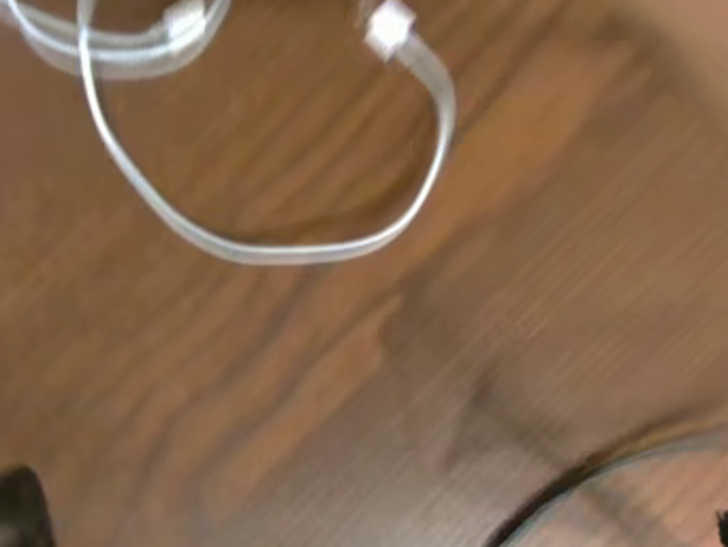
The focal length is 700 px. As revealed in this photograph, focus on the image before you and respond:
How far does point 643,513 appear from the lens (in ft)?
0.956

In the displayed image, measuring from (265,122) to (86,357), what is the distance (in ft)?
0.393

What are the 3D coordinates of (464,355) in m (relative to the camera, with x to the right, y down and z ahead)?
(0.042, 0.034, 0.289)

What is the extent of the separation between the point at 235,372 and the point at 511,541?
0.441 ft

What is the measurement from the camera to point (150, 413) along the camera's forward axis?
0.280 metres

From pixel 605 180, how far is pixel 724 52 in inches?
2.92

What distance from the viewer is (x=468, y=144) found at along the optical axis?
0.292 m

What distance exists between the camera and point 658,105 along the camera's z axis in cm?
29.8

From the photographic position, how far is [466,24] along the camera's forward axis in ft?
0.963

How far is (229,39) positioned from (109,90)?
53 mm

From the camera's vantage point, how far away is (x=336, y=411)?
284 millimetres

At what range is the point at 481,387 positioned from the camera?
28.9cm

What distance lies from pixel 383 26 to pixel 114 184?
128mm

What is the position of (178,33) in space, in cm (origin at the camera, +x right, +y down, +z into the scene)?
(-7.6, -9.8, 28.6)

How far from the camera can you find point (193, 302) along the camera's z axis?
0.282m

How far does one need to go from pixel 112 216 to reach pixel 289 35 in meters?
0.104

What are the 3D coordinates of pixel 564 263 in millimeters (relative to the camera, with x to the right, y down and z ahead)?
(85, -4, 293)

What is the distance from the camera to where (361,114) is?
0.289m
